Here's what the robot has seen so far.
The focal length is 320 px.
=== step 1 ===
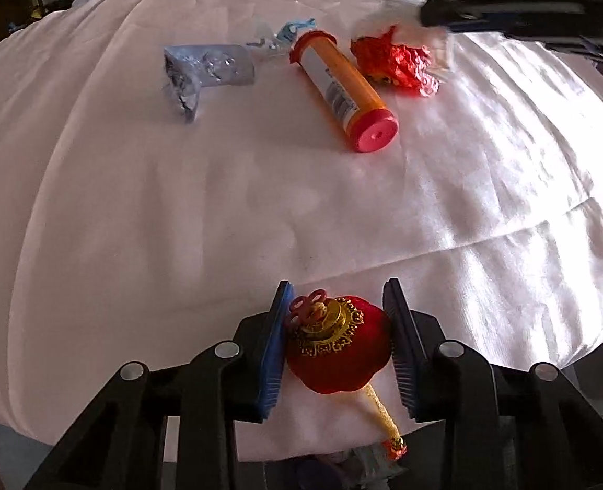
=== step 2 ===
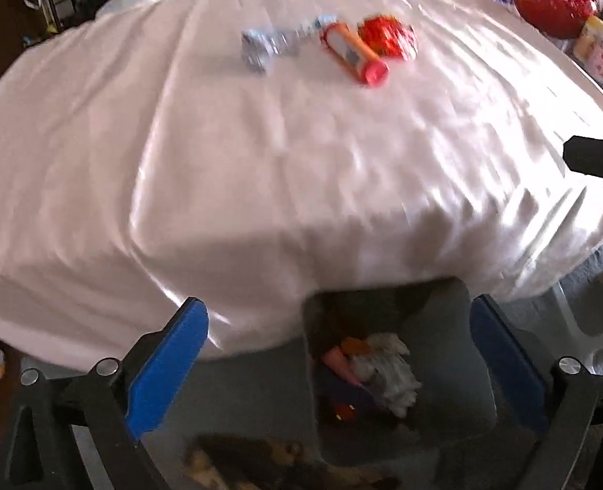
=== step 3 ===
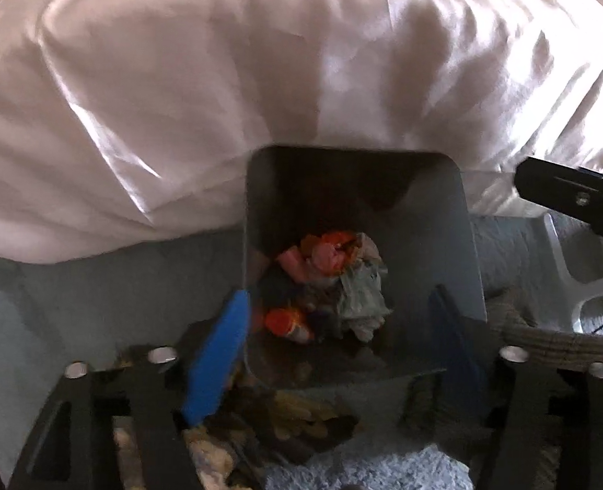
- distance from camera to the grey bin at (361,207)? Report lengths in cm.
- ~37.9 cm
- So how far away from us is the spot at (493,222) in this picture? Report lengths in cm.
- ~51.2 cm
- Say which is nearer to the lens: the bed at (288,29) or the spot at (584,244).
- the bed at (288,29)
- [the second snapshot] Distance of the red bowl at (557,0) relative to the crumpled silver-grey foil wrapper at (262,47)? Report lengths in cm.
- ~57.3 cm
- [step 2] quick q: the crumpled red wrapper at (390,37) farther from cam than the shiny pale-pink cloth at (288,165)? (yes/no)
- yes
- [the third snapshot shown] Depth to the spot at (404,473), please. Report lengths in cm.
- ~38.6 cm
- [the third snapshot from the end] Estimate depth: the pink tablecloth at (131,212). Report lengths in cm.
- ~15.0 cm
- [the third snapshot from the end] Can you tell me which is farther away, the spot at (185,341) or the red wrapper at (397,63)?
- the red wrapper at (397,63)
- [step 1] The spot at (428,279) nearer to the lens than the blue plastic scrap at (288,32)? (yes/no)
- yes
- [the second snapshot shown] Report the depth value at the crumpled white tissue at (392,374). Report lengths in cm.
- ~47.4 cm
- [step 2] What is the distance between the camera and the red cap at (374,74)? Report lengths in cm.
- ~26.5 cm
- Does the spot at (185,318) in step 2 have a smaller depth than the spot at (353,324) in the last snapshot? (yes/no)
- yes
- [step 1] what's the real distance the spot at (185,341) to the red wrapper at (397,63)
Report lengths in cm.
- ~19.8 cm
